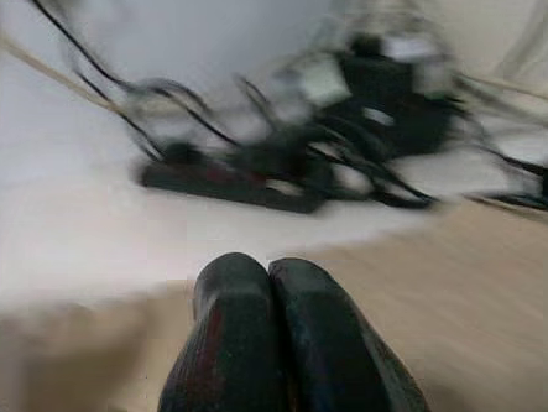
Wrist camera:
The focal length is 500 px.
range to pixel (176,142): 566mm
measured depth of pixel (323,360): 63mm
range pixel (396,140) to pixel (384,176): 56mm
